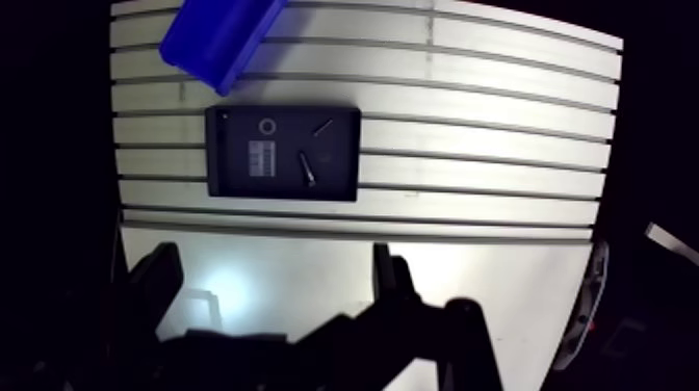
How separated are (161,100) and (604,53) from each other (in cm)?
68.0

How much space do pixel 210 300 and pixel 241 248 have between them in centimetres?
11.6

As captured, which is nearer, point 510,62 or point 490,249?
point 510,62

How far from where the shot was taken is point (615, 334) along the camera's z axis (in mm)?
1842

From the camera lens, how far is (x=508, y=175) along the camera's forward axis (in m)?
0.565

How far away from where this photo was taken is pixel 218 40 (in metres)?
0.494

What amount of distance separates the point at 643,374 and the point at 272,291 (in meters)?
2.724

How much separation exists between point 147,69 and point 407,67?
0.372 meters

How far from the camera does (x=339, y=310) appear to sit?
63.0cm

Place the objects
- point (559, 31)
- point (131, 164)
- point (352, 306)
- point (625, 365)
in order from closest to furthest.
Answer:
1. point (559, 31)
2. point (131, 164)
3. point (352, 306)
4. point (625, 365)

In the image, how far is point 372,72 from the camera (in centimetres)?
51.4

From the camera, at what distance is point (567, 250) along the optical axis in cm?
59.6

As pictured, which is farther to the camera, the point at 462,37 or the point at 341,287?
the point at 341,287

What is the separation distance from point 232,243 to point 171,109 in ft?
0.727

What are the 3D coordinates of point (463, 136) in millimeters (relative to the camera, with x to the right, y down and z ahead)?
(168, -99, 545)

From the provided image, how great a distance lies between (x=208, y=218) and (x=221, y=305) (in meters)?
0.149

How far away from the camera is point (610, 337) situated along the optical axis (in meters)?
1.845

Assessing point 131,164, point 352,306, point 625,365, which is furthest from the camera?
point 625,365

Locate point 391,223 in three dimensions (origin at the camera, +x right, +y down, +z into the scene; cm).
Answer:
(6.8, 2.5, 58.9)

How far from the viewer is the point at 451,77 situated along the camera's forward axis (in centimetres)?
51.6

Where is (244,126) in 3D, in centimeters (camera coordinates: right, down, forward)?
(-13.9, -11.0, 53.2)

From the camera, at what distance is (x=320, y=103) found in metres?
0.529
